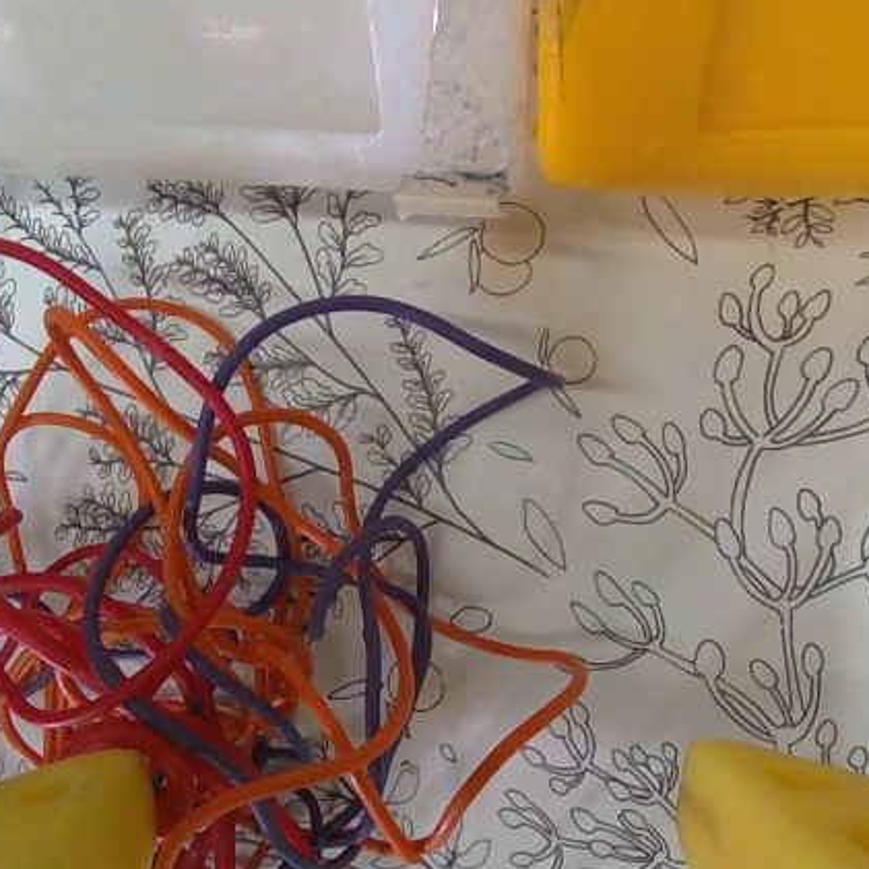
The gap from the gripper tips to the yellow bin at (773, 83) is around 8cm.
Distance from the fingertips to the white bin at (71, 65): 9cm.
